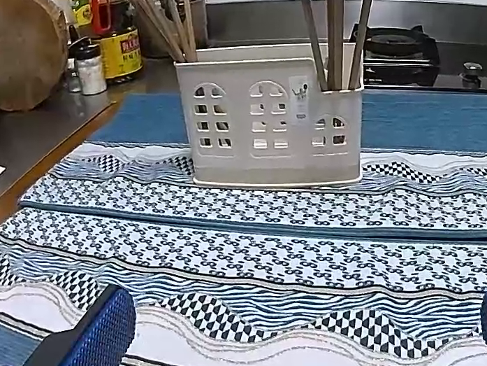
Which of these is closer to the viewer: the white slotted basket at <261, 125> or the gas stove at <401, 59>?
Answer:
The white slotted basket
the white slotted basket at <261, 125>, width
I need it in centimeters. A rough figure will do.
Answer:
19 centimeters
